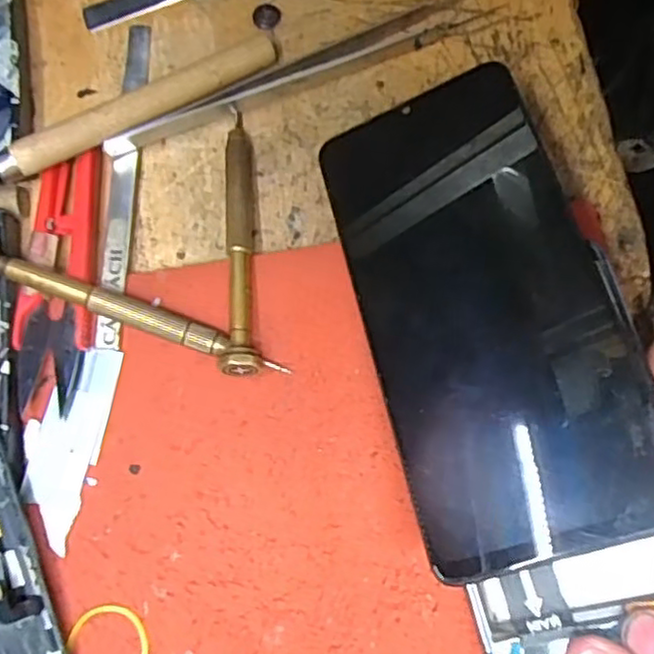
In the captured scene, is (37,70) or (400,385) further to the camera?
(37,70)

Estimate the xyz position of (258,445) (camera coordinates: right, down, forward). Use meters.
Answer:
(-0.023, 0.039, 0.227)

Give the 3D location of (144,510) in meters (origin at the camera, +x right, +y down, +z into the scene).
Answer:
(-0.059, 0.060, 0.222)

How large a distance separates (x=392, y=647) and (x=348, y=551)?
0.102 ft

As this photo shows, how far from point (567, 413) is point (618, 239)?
85mm

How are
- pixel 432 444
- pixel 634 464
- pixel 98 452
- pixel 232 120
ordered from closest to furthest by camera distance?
pixel 634 464 < pixel 432 444 < pixel 98 452 < pixel 232 120

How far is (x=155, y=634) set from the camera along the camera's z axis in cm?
21.4

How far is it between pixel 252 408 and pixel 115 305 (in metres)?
0.057

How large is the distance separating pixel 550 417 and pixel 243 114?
15.6cm

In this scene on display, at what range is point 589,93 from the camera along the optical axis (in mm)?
254

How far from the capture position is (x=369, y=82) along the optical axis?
26.0cm

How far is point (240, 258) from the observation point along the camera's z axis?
23.3cm

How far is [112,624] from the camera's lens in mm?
214

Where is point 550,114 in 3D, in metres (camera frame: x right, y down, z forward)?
(0.083, -0.079, 0.254)

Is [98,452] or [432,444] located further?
[98,452]

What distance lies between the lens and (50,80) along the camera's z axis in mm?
265

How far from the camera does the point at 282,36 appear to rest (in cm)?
26.6

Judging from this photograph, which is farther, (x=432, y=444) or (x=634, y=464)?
(x=432, y=444)

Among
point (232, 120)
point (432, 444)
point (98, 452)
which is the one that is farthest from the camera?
point (232, 120)

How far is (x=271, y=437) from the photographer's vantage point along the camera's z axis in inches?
8.94

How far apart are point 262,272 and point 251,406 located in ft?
0.153

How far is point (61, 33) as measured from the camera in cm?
26.9

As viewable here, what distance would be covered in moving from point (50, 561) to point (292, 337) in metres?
0.105
